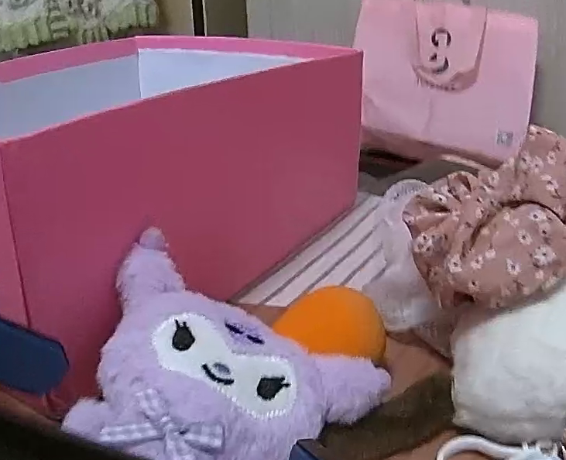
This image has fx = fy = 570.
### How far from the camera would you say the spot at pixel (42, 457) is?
approximately 8.3 centimetres

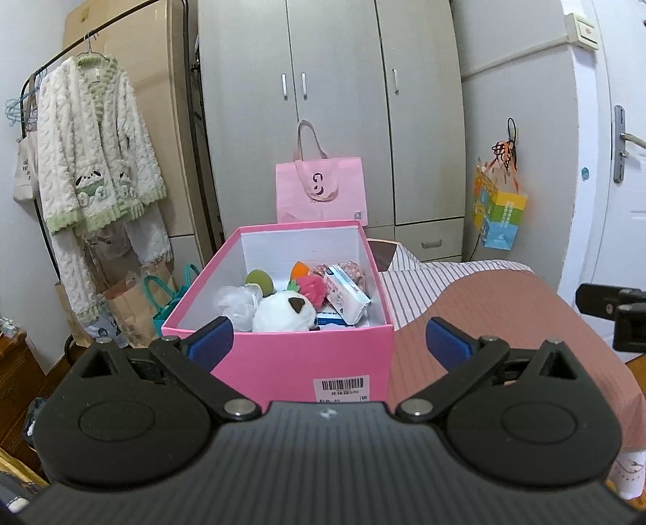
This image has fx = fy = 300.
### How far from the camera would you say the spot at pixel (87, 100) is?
approximately 70.2 centimetres

